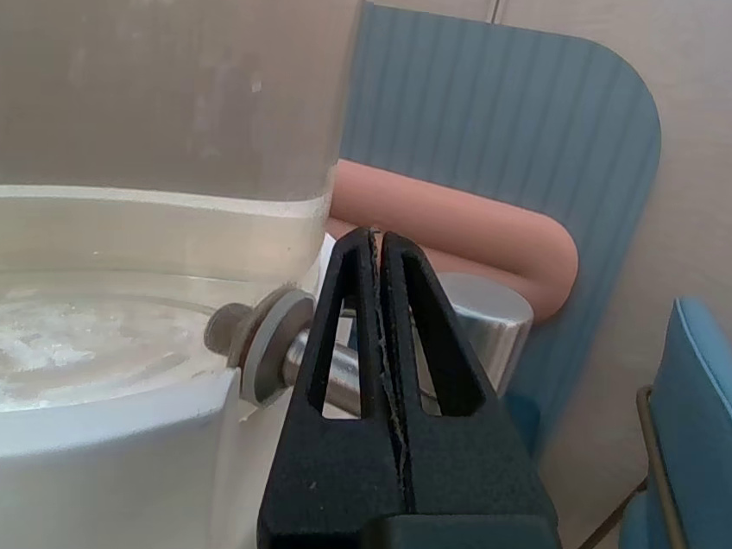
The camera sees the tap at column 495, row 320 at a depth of 125 mm.
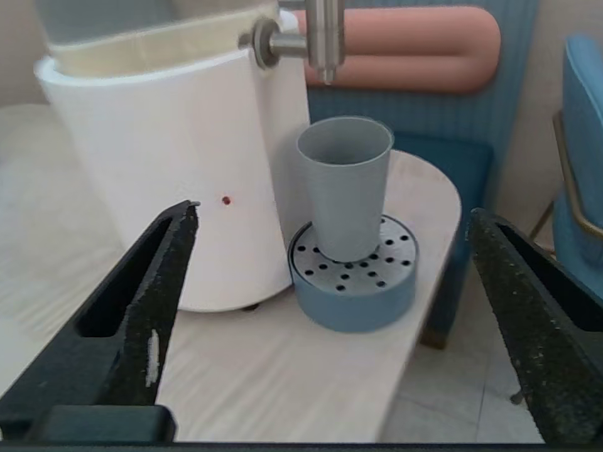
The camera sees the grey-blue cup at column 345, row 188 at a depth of 324 mm.
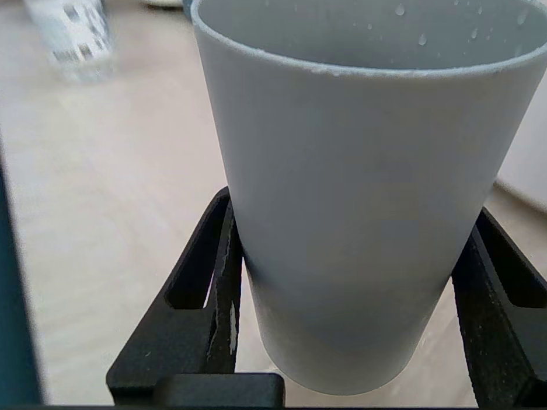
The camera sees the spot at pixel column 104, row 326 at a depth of 206 mm.
